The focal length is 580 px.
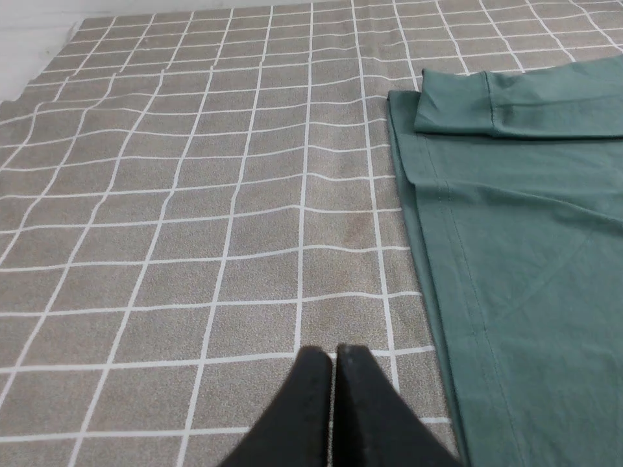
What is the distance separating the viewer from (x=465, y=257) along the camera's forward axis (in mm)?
333

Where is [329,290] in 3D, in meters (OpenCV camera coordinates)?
(0.010, 0.031, 0.322)

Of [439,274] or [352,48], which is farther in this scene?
[352,48]

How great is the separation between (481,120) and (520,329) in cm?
20.5

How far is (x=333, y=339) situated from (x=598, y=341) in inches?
5.00

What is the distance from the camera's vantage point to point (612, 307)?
0.295m

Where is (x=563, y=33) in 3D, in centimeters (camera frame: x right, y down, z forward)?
(24.8, -19.7, 57.7)

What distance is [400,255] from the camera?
1.117ft

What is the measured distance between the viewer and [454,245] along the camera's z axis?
34.2 centimetres

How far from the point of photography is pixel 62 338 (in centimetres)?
31.2

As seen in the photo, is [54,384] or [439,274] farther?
[439,274]

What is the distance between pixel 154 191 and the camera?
416 mm

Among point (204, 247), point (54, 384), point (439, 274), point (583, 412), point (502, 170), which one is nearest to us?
point (583, 412)

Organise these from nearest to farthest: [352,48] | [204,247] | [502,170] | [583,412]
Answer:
[583,412] < [204,247] < [502,170] < [352,48]

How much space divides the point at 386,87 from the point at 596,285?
0.271m

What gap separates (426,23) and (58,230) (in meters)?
0.435

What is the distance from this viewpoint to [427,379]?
0.271 meters

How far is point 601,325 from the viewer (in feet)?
0.941

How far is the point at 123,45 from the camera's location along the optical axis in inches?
25.56

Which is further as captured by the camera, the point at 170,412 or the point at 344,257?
the point at 344,257

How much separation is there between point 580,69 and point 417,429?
0.506 meters

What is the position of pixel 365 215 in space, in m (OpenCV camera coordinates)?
(0.034, -0.011, 0.373)
